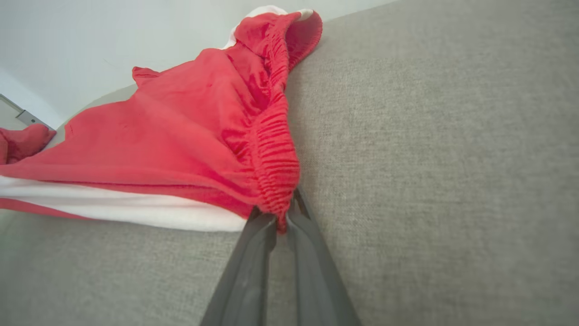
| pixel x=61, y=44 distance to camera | 0.57 m |
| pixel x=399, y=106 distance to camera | 0.12 m |
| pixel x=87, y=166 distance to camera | 0.18 m |
